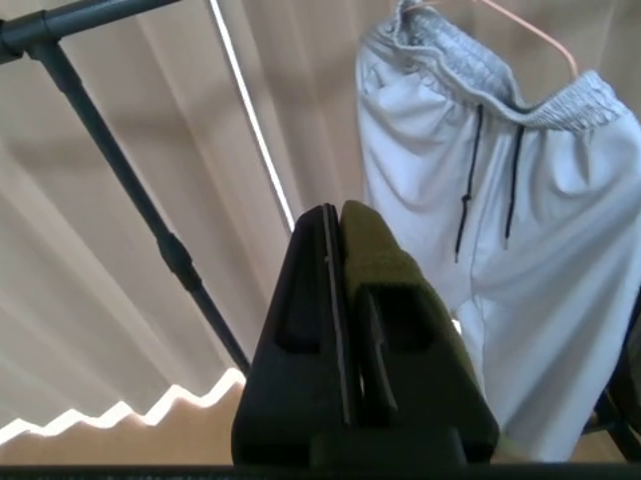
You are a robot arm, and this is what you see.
the surface at (168, 362) distance from the surface at (178, 448) (centimeters) ... 26.5
the surface at (178, 448) depth from viewpoint (centimeters) ... 124.5
the surface at (610, 248) depth (centimeters) ... 42.8
the surface at (293, 55) → the surface at (610, 248) length (centimeters) ... 53.1
